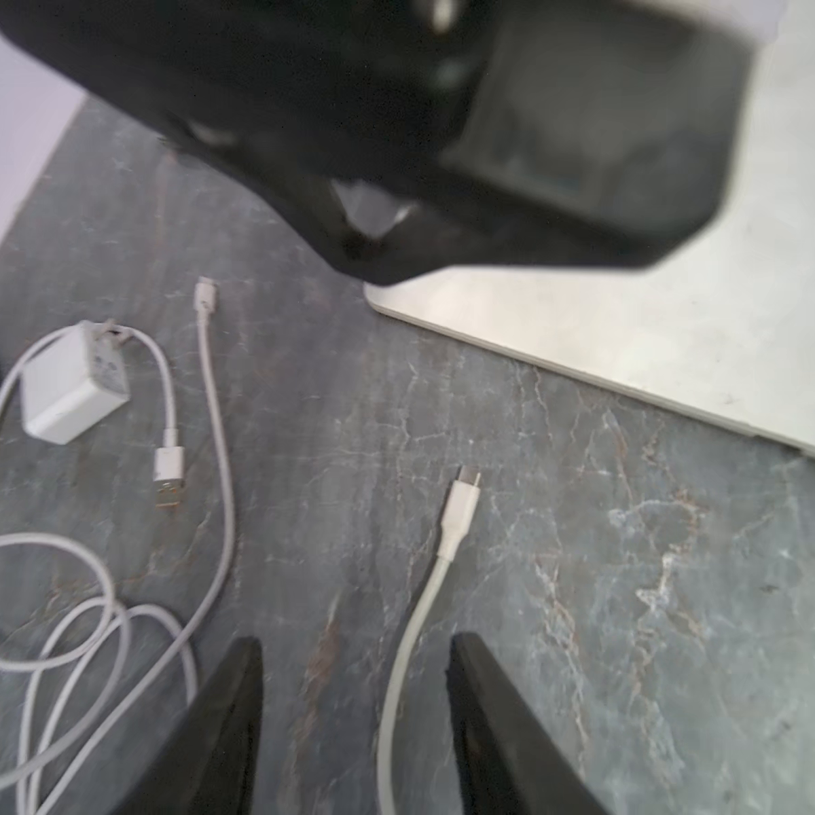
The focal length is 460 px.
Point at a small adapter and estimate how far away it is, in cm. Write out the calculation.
Position in the image: (70, 380)
Endpoints: (48, 345), (100, 420)
Apparent size = √((100 - 48)² + (420 - 345)²) = 91 px
True size ≈ 5.2 cm
Distance = focal length · true size / apparent size = 460 · 5.2 / 91 = 26.3 cm
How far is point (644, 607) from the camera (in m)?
0.152
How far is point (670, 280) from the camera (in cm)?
16.9
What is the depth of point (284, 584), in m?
0.204
